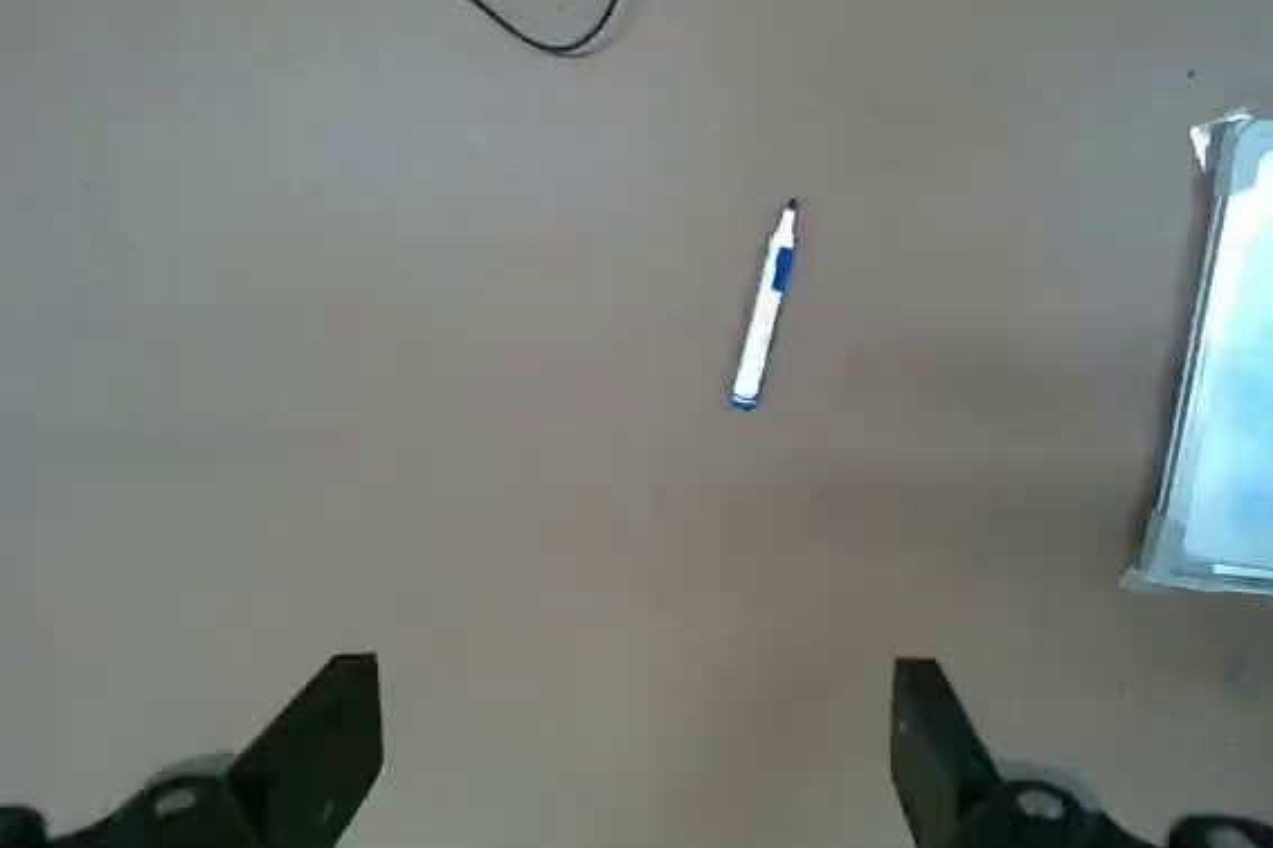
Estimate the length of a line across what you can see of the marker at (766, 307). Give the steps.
Real span ≈ 13.5 cm
Edge pixels: (742, 407), (792, 202)
Span in pixels = √((792 - 742)² + (407 - 202)²) = 211 px
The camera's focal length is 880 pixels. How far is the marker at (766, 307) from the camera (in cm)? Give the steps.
Distance = focal length · real span / span in pixels = 880 · 13.5 / 211 = 56.3 cm
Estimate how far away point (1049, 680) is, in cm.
59.5
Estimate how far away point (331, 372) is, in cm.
59.5
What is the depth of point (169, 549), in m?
0.622
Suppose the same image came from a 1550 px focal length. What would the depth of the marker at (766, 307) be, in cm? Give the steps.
Distance = focal length · real span / span in pixels = 1550 · 13.5 / 211 = 99.2 cm
